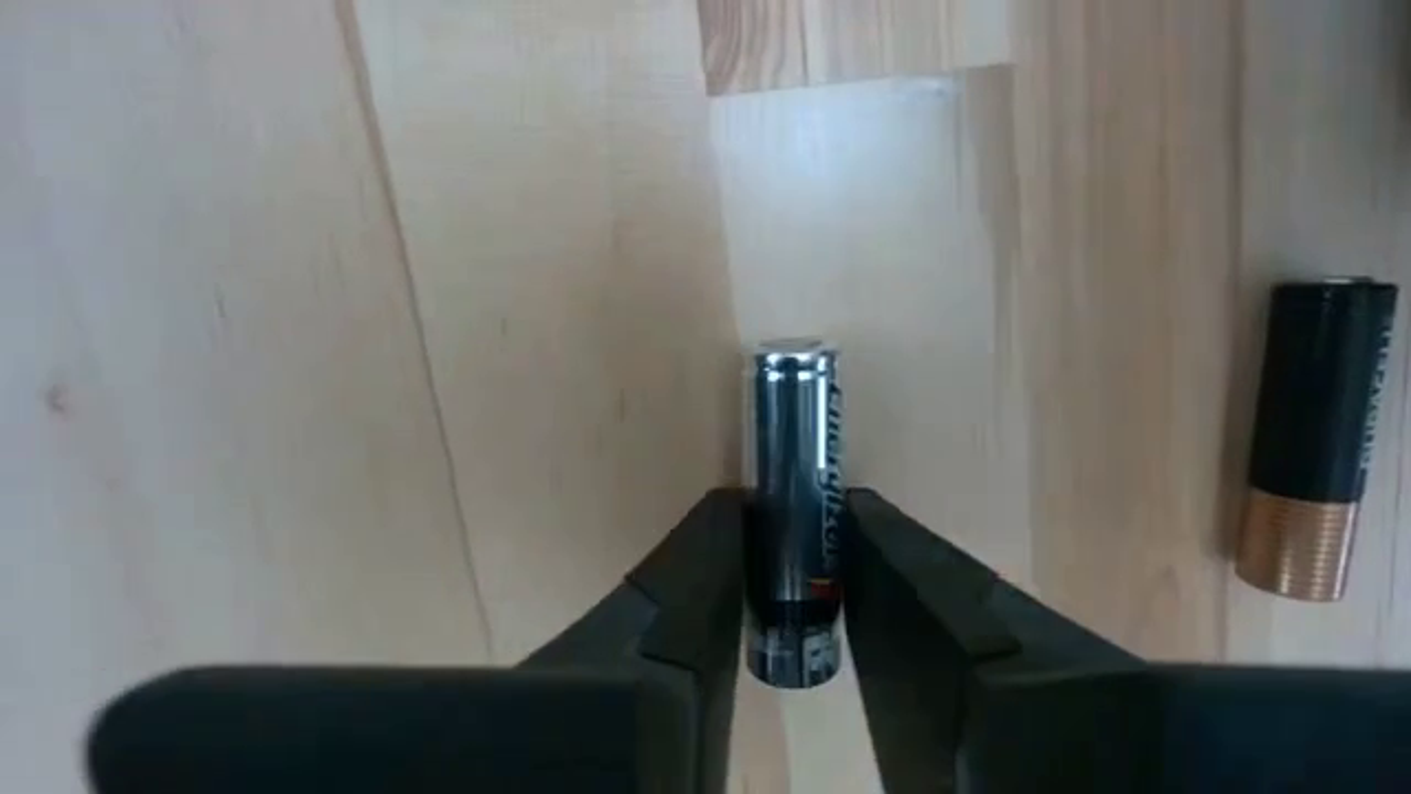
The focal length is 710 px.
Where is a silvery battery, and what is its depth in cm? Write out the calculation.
Pixel: (792, 477)
Opposite edges: (756, 513), (844, 516)
Size in the image = sqrt((844 - 756)**2 + (516 - 513)**2) = 88 px
Actual size ~ 1.1 cm
Depth = focal length * actual size / size in the image = 710 * 1.1 / 88 = 8.9 cm
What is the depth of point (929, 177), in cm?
9.5
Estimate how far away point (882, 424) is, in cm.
10.2
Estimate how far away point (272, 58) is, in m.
0.083
